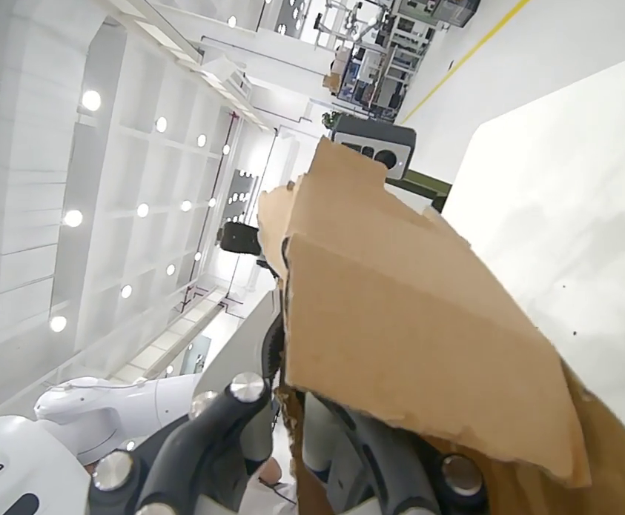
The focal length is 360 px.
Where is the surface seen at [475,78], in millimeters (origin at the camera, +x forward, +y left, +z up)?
(2202, -1021, 1124)

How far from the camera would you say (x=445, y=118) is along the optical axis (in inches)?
98.46

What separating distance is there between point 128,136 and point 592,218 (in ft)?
14.789

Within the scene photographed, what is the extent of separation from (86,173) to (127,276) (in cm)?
137.6

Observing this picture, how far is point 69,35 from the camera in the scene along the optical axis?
3.091 m

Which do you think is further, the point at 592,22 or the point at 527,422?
the point at 592,22

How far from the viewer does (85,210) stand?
12.416 ft

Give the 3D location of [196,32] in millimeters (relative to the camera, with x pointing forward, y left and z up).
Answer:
(3805, 1214, 2412)

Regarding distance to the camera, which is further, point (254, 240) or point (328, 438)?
point (254, 240)

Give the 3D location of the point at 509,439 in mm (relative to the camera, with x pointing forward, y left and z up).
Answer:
(75, -45, -40)

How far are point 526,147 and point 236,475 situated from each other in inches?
19.53

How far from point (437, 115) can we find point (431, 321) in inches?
118.52

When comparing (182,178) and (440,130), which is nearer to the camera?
(440,130)

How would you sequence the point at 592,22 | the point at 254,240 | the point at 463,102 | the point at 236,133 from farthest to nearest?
the point at 236,133 → the point at 463,102 → the point at 592,22 → the point at 254,240

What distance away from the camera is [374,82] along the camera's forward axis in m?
3.921

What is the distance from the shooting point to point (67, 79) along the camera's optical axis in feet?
10.577

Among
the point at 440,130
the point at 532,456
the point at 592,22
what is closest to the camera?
the point at 532,456

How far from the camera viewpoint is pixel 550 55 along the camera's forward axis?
57.20 inches

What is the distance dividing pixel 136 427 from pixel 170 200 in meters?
4.794

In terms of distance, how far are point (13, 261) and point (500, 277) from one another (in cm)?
421.8

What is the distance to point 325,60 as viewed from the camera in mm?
4000

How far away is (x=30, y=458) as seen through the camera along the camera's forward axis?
37.5 centimetres

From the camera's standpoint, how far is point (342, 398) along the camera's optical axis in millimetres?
70
